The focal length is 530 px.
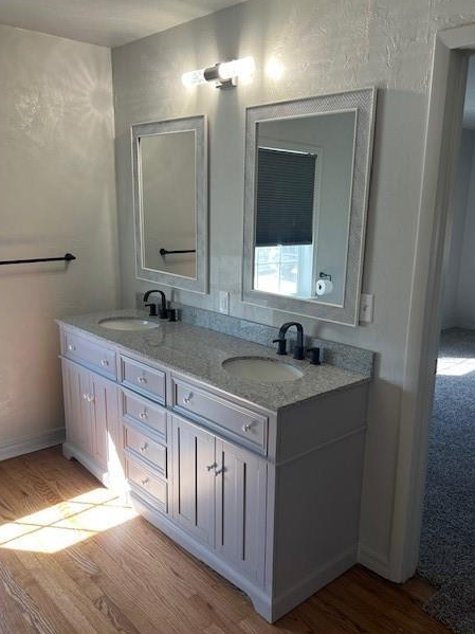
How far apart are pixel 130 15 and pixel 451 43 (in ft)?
5.24

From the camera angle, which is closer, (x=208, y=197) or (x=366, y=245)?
(x=366, y=245)

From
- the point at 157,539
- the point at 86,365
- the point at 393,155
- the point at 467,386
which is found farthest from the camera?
the point at 467,386

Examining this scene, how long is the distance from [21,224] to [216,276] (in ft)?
3.93

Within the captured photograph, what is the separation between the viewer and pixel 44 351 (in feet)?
10.7

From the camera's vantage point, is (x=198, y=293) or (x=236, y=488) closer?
(x=236, y=488)

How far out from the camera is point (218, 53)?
2.54 m

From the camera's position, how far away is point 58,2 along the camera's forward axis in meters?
2.43

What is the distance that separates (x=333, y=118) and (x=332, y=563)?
5.92 ft

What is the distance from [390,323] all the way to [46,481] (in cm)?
209

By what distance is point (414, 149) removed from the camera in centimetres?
187

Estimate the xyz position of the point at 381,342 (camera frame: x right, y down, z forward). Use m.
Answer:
(0.57, 0.10, 2.06)

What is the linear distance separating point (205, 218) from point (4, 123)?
1.24 metres

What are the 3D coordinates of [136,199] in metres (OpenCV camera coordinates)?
(-0.61, -0.71, 3.20)

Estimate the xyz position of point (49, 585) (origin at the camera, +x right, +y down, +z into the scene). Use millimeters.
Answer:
(-764, 1090, 2122)

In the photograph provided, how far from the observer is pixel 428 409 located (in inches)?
79.8

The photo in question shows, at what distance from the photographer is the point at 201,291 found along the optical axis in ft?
9.31

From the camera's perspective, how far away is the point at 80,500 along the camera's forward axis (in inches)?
108

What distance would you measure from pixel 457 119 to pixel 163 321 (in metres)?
1.84

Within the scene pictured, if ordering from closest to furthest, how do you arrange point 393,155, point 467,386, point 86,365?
point 393,155 → point 86,365 → point 467,386

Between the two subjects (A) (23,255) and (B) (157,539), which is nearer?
(B) (157,539)

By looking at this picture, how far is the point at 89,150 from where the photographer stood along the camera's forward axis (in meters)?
3.23

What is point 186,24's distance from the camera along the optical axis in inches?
105
